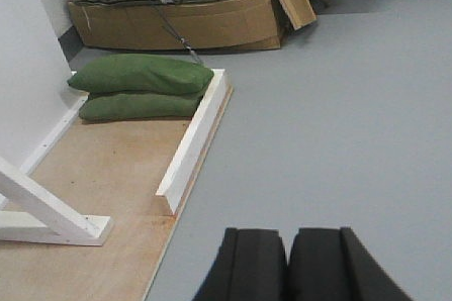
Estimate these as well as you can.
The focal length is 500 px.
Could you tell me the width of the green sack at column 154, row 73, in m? Approximately 0.12 m.
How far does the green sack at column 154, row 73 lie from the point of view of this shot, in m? Approximately 1.68 m.
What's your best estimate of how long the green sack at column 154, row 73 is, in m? Approximately 0.46 m.
